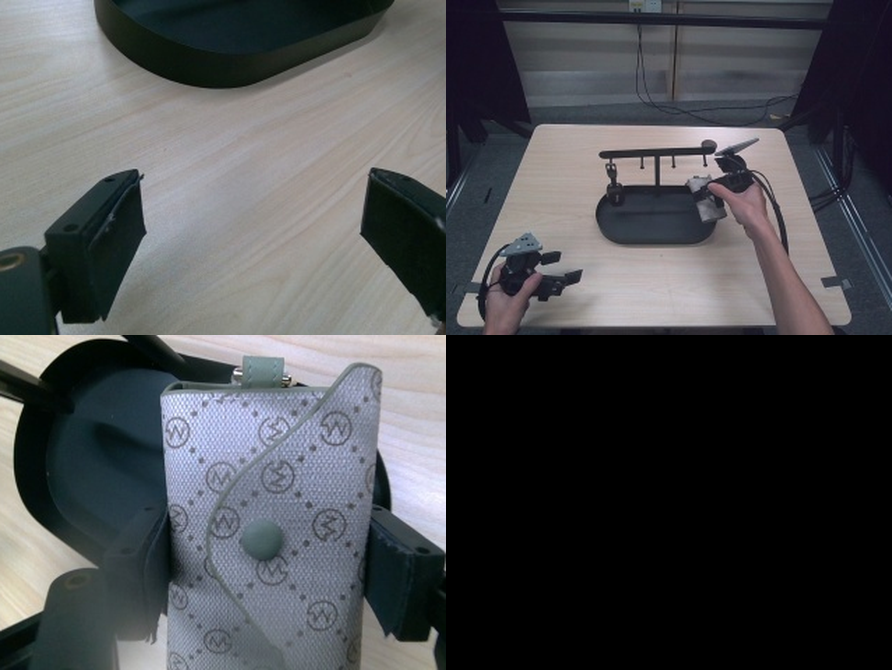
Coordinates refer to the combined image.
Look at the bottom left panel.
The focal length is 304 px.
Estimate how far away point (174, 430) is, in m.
0.08
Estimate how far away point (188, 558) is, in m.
0.08
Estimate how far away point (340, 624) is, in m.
0.08
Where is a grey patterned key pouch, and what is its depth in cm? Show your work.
Location: (272, 536)
Opposite edges: (169, 513), (370, 513)
Apparent span = 370 − 169 = 201 px
Physical span ≈ 5.3 cm
Distance from the camera = focal length × physical span ÷ apparent span = 304 × 5.3 ÷ 201 = 8.0 cm
